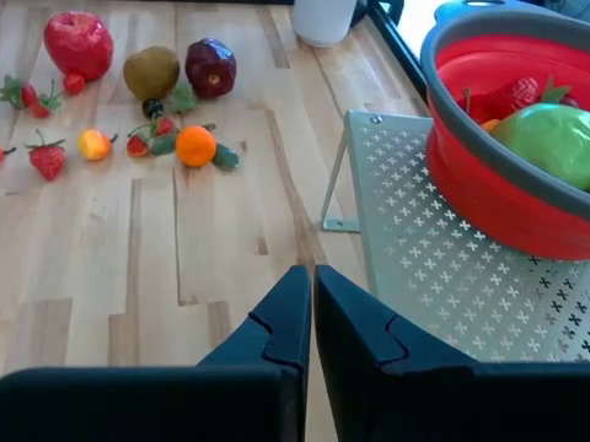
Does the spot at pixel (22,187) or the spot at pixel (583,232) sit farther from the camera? The spot at pixel (22,187)
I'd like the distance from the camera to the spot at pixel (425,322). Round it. 0.22 m
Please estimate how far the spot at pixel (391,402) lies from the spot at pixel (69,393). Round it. 0.04 m
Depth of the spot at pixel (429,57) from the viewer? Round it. 0.23 m
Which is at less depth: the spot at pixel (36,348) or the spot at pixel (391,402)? The spot at pixel (391,402)
